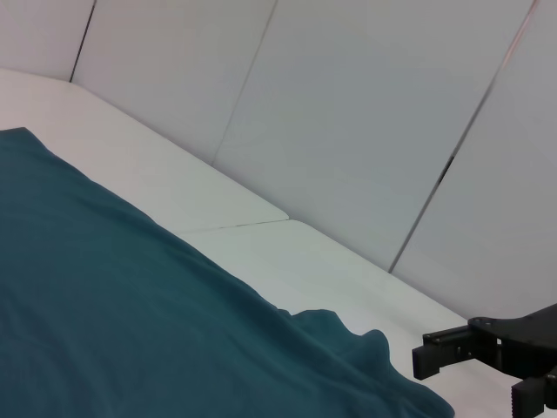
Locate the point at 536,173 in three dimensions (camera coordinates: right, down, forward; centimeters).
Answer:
(36.4, -5.4, 74.0)

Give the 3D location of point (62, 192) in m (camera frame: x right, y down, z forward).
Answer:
(-0.231, -0.022, 0.585)

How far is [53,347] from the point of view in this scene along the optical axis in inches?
13.91

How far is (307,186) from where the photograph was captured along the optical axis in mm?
896

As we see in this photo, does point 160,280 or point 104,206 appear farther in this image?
point 104,206

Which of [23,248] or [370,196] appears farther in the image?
[370,196]

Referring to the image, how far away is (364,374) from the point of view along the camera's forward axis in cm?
47.6

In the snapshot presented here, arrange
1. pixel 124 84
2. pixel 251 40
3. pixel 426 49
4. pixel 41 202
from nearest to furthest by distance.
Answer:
pixel 41 202, pixel 426 49, pixel 251 40, pixel 124 84

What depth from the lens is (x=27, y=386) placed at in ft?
1.028

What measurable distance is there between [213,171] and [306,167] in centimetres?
17.1

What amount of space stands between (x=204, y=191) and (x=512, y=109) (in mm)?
460

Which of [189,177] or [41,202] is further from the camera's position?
[189,177]

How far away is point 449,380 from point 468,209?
297mm

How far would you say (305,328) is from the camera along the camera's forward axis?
51.9cm

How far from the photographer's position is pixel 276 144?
3.012 ft

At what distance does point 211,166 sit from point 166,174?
0.555 feet

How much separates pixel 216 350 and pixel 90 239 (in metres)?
0.177

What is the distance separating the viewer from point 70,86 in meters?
1.074

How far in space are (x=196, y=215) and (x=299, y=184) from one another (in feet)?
0.826

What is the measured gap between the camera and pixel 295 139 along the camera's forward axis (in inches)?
35.47

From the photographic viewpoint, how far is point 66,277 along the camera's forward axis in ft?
1.431

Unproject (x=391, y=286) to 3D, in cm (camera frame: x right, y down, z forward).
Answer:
(17.3, 10.7, 77.6)

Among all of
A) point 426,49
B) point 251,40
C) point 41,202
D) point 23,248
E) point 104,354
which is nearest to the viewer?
point 104,354
